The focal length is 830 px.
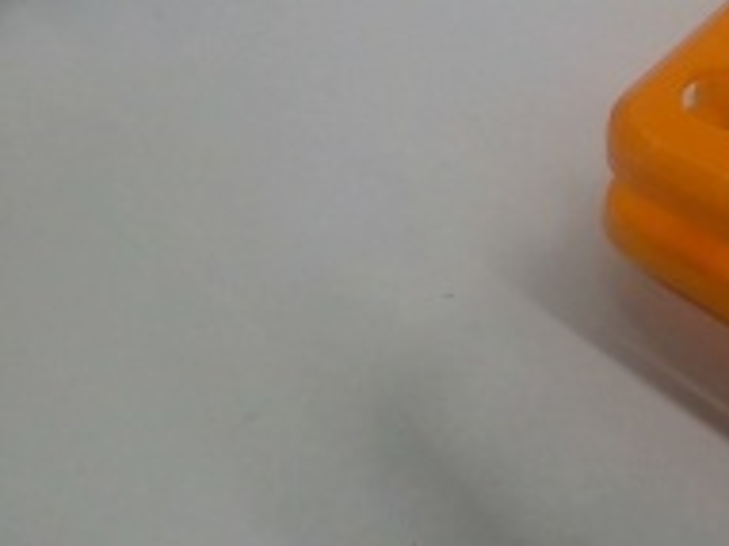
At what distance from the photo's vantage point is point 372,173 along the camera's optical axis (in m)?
0.224

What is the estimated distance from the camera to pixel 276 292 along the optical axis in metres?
0.204

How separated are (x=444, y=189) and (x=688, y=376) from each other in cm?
7.5

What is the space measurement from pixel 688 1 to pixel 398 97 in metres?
0.095

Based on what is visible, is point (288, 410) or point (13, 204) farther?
point (13, 204)

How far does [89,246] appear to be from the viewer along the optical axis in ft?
0.718

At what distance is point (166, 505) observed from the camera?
173 mm

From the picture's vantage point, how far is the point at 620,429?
174mm

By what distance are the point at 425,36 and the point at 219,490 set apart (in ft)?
0.504

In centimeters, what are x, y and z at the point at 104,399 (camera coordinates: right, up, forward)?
(-6.0, -2.9, 19.0)

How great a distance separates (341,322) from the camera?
0.196m

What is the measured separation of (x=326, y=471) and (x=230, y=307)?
49 mm

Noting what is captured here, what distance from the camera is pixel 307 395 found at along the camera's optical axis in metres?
0.186

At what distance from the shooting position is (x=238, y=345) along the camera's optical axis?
0.641 ft

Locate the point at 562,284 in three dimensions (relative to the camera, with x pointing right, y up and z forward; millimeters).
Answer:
(46, -2, 197)

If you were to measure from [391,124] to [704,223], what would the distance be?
0.103 metres

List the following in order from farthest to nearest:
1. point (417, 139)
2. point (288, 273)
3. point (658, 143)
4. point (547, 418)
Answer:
1. point (417, 139)
2. point (288, 273)
3. point (547, 418)
4. point (658, 143)

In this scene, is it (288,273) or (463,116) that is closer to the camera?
(288,273)

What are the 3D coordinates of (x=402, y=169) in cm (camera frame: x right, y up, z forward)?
(1.0, 2.8, 22.4)

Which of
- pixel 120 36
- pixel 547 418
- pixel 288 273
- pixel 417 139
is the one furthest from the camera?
pixel 120 36

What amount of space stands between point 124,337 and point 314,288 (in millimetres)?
48

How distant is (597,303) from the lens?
19.2 centimetres

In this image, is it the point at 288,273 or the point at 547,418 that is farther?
the point at 288,273
